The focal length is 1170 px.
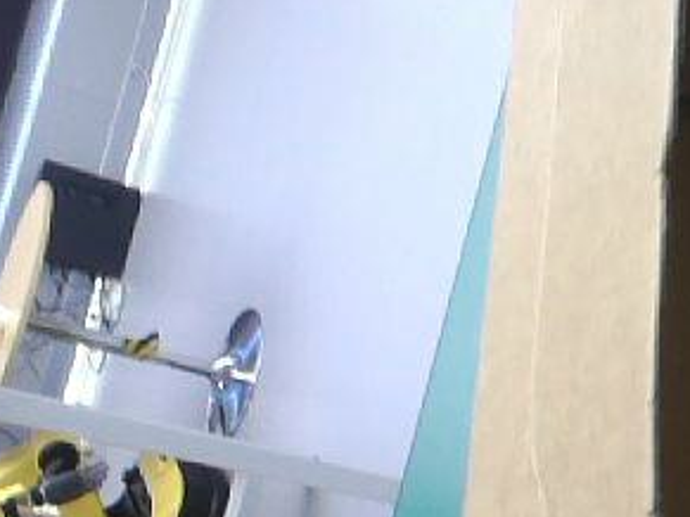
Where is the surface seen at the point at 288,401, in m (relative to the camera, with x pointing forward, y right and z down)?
(3.328, -0.160, 0.408)

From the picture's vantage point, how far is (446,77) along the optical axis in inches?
116.44

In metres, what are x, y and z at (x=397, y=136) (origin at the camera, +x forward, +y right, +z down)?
(3.136, 0.140, -0.325)

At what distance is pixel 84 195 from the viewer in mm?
5833

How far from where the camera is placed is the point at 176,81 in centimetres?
590.6

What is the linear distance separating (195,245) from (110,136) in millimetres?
1542

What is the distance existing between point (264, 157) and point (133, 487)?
123.2 centimetres

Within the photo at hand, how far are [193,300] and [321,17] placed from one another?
47.21 inches

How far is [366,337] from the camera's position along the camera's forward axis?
295.4cm

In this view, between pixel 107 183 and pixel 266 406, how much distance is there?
8.890 feet

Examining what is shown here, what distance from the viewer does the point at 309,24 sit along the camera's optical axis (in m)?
4.181

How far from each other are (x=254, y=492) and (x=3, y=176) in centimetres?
309.5

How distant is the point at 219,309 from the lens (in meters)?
4.178

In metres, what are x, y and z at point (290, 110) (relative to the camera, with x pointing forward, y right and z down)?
(4.098, -0.184, -0.510)

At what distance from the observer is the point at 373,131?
3.310 meters

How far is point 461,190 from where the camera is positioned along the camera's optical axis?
269.6 cm

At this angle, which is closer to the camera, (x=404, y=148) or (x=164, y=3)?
(x=404, y=148)

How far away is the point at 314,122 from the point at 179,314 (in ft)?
3.923

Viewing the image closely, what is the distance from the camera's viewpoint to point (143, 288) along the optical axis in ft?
17.391
